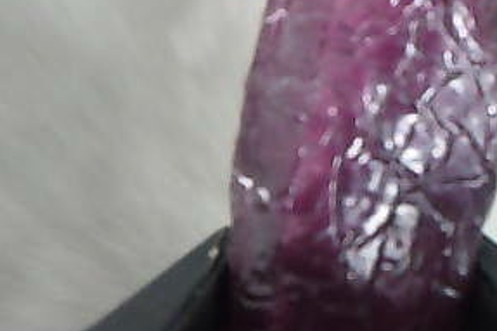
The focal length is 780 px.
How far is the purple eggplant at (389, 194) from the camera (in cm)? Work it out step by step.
Physical span ≈ 3.4 cm
Edges: (232, 182), (489, 202)
Span in pixels = √((489 - 232)² + (202 - 182)²) = 258 px
Distance from the camera = focal length · physical span / span in pixels = 780 · 3.4 / 258 = 10.3 cm
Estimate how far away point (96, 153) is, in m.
0.27
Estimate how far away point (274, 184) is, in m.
0.10
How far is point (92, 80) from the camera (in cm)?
27.8
